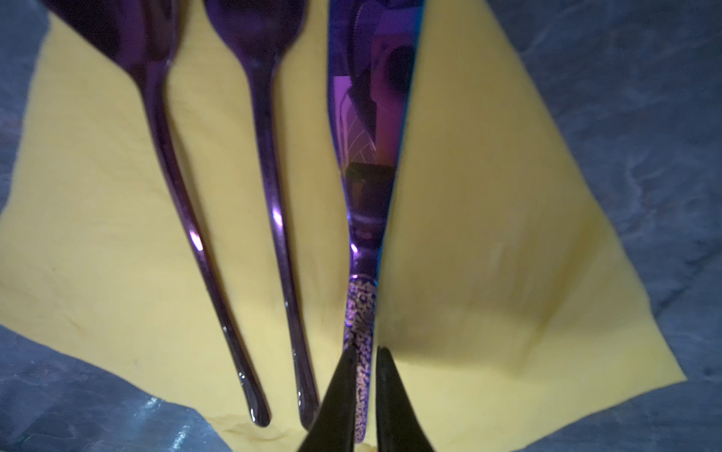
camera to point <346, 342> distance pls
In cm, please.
Estimated at 9.2 cm.
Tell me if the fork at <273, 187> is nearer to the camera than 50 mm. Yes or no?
No
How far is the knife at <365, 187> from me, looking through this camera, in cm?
Roughly 6.8 cm.
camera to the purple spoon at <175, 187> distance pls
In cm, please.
I'd say 7.5 cm.
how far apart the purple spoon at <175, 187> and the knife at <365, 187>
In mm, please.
I'd say 57 mm.
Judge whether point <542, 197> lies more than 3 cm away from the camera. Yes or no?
Yes
